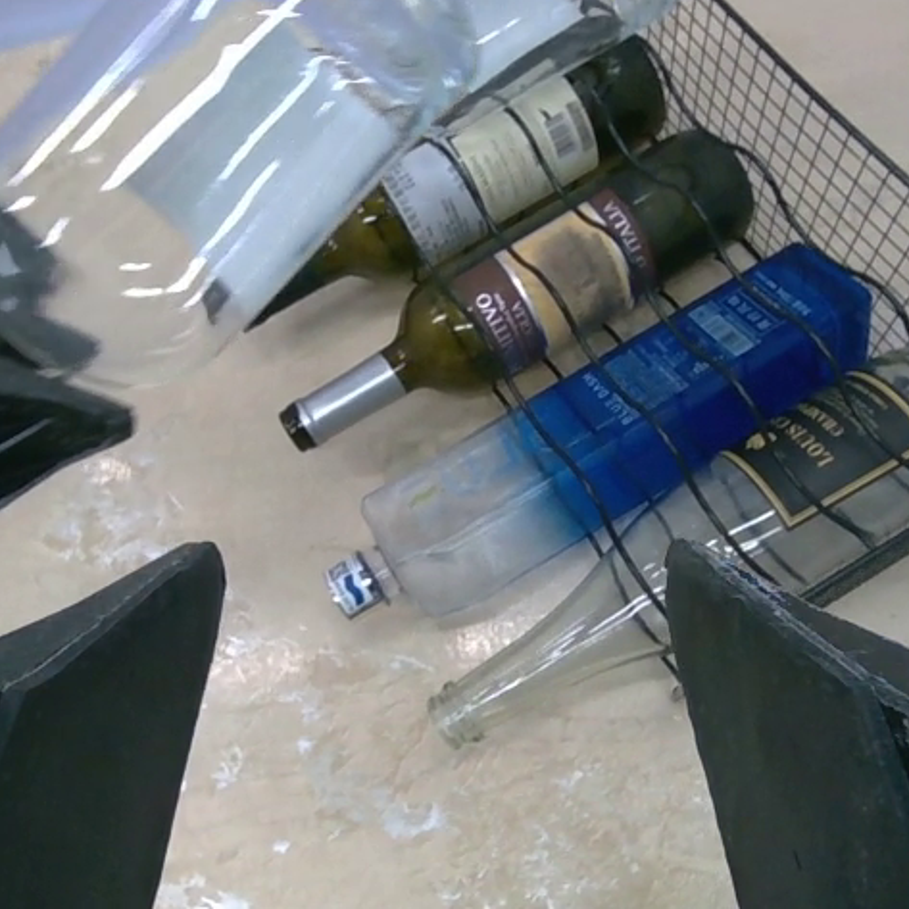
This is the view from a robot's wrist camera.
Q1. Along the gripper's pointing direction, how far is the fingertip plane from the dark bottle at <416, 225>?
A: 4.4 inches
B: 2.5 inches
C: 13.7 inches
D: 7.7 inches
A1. C

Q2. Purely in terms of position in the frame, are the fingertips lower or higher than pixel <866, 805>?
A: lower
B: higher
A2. B

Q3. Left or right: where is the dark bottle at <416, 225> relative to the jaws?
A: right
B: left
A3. B

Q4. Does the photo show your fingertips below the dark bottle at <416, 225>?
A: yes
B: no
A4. A

